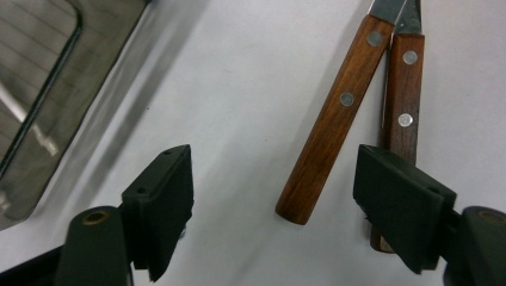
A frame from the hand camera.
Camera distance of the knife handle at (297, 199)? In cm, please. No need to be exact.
roughly 12 cm
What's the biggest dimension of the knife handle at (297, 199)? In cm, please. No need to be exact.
roughly 10 cm
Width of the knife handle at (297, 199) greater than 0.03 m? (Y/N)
N
